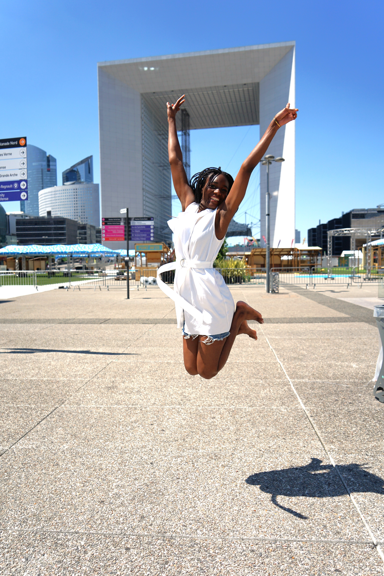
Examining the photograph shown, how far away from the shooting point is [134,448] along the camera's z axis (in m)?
3.44

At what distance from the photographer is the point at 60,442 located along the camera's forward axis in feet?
11.8

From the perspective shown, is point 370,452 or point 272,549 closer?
point 272,549

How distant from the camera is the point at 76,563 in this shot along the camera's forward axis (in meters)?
2.13

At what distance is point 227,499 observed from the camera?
2695 mm

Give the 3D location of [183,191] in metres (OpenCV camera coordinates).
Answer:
(-0.06, -0.68, 2.87)

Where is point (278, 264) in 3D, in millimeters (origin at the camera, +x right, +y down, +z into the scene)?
(8953, -2451, 42312)

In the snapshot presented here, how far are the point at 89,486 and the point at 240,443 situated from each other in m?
1.31

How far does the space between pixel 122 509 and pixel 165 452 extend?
0.80 m

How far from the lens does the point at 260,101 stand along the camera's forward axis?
66.8 metres

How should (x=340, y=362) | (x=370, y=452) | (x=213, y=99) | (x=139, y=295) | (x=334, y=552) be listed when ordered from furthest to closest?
(x=213, y=99)
(x=139, y=295)
(x=340, y=362)
(x=370, y=452)
(x=334, y=552)

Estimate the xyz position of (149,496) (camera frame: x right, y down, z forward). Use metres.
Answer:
(-0.28, 1.39, 2.73)

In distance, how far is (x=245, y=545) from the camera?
2252mm

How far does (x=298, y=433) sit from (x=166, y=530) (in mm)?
1746

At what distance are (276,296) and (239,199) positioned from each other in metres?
16.0

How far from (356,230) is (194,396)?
103ft

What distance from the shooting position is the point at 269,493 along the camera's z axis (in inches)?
109

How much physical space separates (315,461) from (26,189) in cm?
927

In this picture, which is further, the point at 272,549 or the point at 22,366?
the point at 22,366

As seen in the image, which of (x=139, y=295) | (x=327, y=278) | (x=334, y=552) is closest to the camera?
(x=334, y=552)

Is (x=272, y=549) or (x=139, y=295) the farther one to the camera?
(x=139, y=295)

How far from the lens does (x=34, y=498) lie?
273 cm

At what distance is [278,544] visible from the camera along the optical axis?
2266mm
